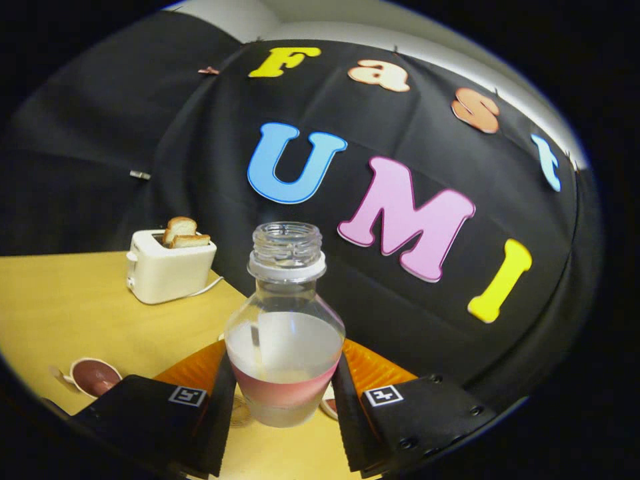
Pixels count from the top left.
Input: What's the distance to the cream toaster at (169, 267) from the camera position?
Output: Around 37.9 centimeters.
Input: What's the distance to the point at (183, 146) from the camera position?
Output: Around 77.2 centimeters.
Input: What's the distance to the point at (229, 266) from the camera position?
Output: Around 71.4 centimeters.
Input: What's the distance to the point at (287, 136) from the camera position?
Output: Around 64.7 centimeters.
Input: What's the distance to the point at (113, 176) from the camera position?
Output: Around 63.7 centimeters.
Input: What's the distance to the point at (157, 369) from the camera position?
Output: Around 22.1 centimeters.
